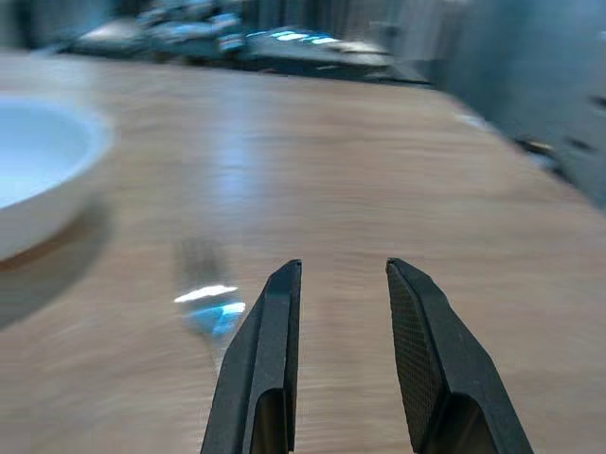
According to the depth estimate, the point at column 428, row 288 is 3 inches from the camera.
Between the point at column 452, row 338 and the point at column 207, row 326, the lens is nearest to the point at column 452, row 338.
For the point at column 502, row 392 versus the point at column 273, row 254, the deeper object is the point at column 273, row 254.
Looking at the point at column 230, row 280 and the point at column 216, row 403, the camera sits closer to the point at column 216, row 403.
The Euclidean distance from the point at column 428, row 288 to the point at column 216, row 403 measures 2 inches.
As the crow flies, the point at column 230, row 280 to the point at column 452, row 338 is 6 inches.
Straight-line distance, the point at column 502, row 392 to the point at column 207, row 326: 5 inches.
